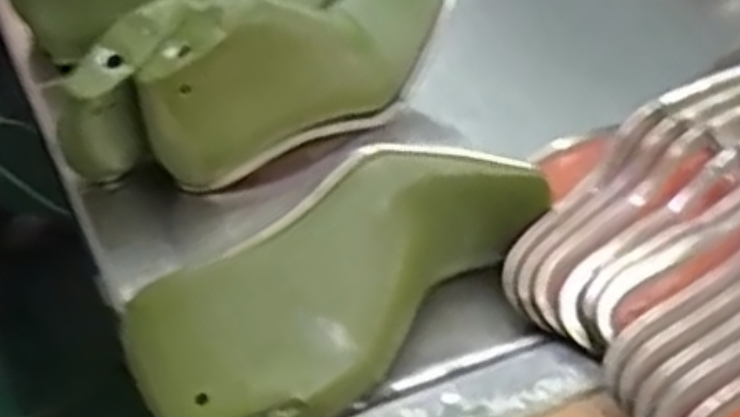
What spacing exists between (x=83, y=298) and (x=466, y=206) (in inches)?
48.52

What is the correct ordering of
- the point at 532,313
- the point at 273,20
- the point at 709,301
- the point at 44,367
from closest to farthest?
1. the point at 709,301
2. the point at 532,313
3. the point at 273,20
4. the point at 44,367

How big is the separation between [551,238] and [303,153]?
0.668 ft

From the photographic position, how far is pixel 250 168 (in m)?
0.68

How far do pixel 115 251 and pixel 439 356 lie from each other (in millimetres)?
212

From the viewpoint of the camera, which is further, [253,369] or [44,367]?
[44,367]

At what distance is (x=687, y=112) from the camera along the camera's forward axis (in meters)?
0.61

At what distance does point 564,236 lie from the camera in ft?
1.83

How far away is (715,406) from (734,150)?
192mm

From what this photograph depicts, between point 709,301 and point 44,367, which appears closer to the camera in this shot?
point 709,301

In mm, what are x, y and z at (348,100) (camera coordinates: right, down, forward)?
(-13, -69, 703)

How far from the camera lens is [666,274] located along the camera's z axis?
52.2 cm

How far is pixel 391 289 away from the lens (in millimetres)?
539

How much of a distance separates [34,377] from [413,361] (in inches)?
46.06

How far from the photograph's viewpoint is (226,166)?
67.6 centimetres

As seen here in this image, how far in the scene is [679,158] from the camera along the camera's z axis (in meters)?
0.60

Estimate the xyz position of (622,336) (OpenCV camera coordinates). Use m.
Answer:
(0.121, 0.061, 0.499)

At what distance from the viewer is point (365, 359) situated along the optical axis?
1.722 feet

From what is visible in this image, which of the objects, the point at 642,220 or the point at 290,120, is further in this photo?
the point at 290,120

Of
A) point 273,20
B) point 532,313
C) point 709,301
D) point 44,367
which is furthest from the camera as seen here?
point 44,367

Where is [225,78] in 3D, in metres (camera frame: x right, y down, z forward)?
(-0.083, -0.074, 0.646)

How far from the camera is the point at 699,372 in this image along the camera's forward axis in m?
0.47

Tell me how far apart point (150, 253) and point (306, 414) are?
0.20m
